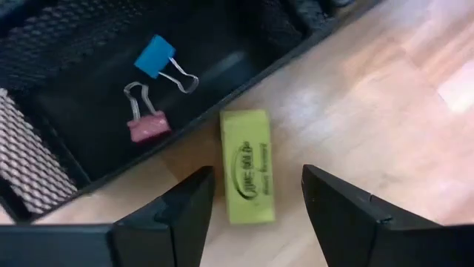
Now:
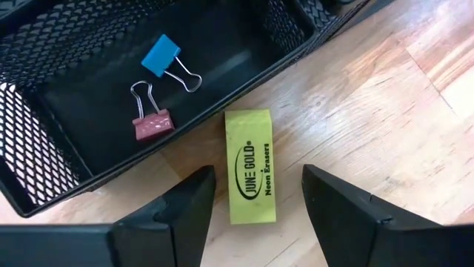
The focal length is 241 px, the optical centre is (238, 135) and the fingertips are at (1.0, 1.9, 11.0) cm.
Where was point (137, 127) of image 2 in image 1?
[132, 129]
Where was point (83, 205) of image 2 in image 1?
[81, 209]
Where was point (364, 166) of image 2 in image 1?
[360, 163]
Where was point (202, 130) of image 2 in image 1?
[199, 131]
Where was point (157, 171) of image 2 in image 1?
[155, 173]
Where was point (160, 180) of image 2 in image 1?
[156, 181]
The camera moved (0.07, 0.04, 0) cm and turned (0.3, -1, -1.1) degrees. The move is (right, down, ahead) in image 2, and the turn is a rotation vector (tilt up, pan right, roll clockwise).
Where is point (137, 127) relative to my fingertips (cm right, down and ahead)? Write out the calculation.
In image 1: (132, 129)
Lens distortion: small
With the camera's turn undone = (132, 129) rotated by (-0.3, 1, 1.1) degrees = (137, 128)
Disparity in y = 128 − 127 = 1 px, too small to triangulate
Estimated depth ≈ 9.1 cm
Right of the camera = (x − centre x) × depth / focal length = (137 − 238) × 9.1 / 241 = -3.8 cm
Down from the camera = (y − centre y) × depth / focal length = (127 − 135) × 9.1 / 241 = -0.3 cm
Offset = (right, down, depth) − fingertips = (-3.8, -0.3, 9.1) − (1.0, 1.9, 11.0) = (-4.8, -2.2, -1.9) cm
Between the fingers? no
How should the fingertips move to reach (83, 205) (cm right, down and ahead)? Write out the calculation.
In image 1: (81, 209)
Lens distortion: small
With the camera's turn undone = (81, 209) rotated by (-0.3, 1, 1.1) degrees = (85, 207)
Disparity in x = 85 − 83 = 2 px, too small to triangulate
Estimated depth ≈ 9.8 cm
Right of the camera = (x − centre x) × depth / focal length = (83 − 238) × 9.8 / 241 = -6.3 cm
Down from the camera = (y − centre y) × depth / focal length = (205 − 135) × 9.8 / 241 = 2.8 cm
Offset = (right, down, depth) − fingertips = (-6.3, 2.8, 9.8) − (1.0, 1.9, 11.0) = (-7.3, 0.9, -1.2) cm
Between the fingers? no
